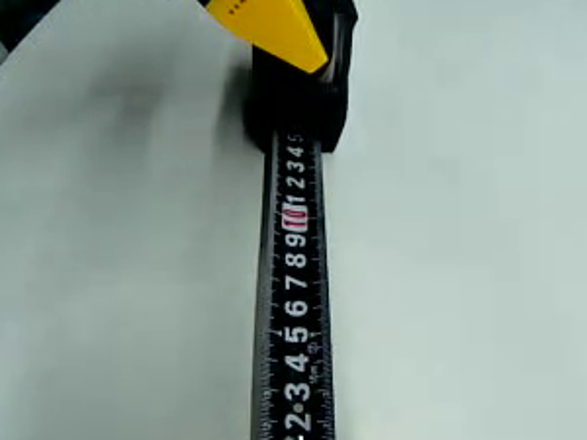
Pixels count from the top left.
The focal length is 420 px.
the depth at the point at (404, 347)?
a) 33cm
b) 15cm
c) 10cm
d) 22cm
b) 15cm
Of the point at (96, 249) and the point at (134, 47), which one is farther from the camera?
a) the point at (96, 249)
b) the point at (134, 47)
b) the point at (134, 47)
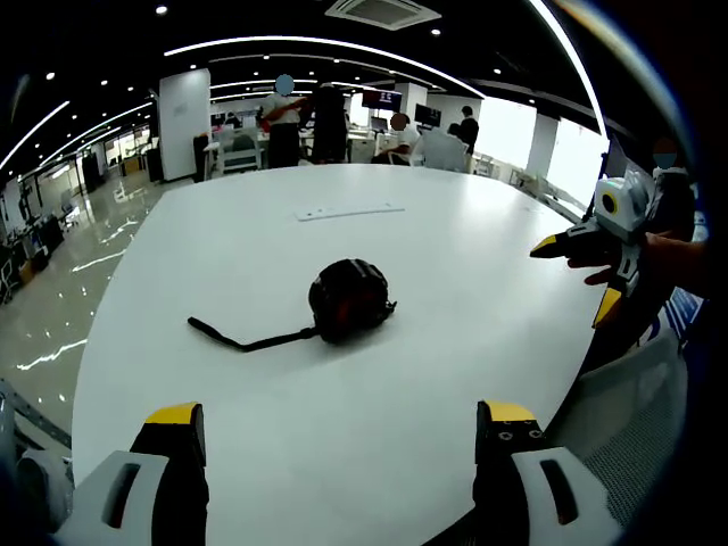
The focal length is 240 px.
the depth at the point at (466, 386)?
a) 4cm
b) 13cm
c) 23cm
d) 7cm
c) 23cm
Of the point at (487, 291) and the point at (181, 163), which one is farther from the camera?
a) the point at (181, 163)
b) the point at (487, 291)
a) the point at (181, 163)
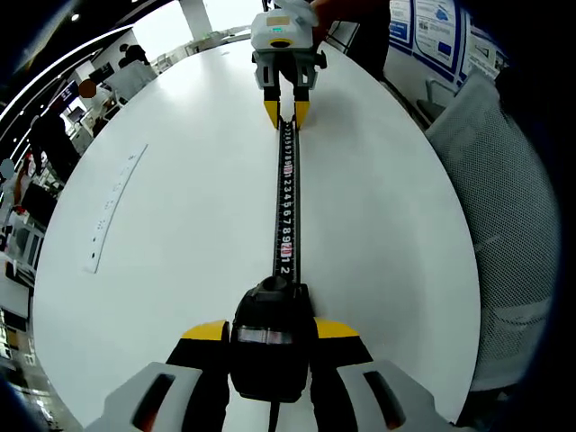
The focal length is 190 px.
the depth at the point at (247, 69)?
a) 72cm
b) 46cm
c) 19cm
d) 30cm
b) 46cm
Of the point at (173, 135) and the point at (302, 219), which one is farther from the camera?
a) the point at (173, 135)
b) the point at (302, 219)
a) the point at (173, 135)
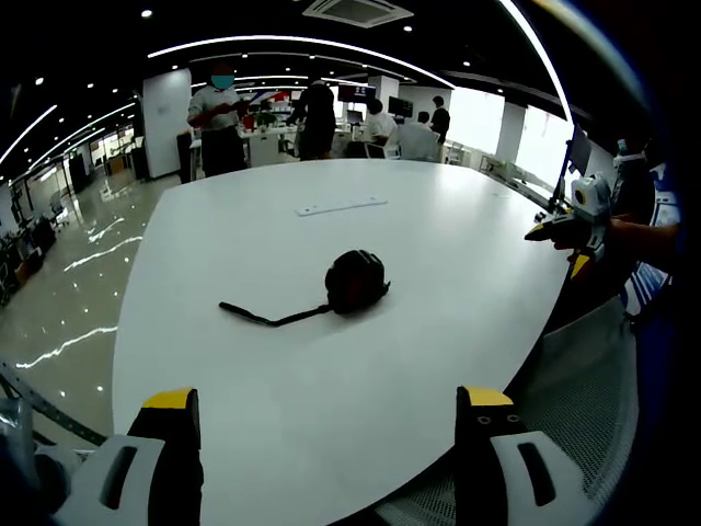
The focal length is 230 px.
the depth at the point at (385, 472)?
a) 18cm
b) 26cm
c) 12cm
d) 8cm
a) 18cm
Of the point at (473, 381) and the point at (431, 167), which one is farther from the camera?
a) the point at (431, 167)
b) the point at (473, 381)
a) the point at (431, 167)
